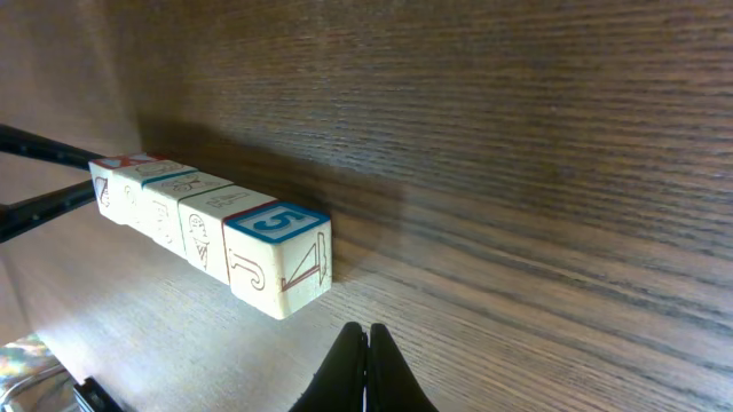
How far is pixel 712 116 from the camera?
2.89 inches

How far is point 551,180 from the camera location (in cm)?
9.4

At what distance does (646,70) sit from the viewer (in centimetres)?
7.7

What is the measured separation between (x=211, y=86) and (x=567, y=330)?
166 millimetres

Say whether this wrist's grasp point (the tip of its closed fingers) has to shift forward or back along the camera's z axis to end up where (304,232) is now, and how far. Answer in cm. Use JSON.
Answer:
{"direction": "forward", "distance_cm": 3.5}

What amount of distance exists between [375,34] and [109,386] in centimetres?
54.0

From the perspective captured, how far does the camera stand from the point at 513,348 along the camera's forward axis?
0.373 feet

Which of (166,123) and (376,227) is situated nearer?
(376,227)

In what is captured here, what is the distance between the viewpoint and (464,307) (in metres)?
0.120

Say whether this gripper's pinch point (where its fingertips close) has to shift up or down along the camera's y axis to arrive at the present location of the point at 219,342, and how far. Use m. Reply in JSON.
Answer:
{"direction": "down", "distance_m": 0.053}

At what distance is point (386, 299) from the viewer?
139 mm

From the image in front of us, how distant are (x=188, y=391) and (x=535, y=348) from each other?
28.7 centimetres

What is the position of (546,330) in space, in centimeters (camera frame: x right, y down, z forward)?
(5.3, 3.6, 10.6)

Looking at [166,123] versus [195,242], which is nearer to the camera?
[195,242]

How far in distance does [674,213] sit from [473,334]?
0.214ft

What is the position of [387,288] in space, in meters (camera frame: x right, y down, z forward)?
(0.009, 0.031, 0.138)

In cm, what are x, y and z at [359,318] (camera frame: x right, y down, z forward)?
(-0.2, 4.6, 15.1)

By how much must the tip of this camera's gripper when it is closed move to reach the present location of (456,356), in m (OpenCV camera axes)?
(0.032, 0.017, 0.032)

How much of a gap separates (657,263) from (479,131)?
0.053m

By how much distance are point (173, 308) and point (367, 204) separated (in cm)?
20.4

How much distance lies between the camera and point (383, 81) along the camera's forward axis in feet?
0.377

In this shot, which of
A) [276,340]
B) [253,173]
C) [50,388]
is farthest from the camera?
[50,388]

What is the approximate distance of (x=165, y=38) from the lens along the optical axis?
17.8cm

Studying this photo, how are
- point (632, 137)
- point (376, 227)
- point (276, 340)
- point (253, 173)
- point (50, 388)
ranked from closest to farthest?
point (632, 137) → point (376, 227) → point (253, 173) → point (276, 340) → point (50, 388)

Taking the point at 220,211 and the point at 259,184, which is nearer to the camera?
the point at 220,211

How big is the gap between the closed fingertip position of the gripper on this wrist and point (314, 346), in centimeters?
8.9

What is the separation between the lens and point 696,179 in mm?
77
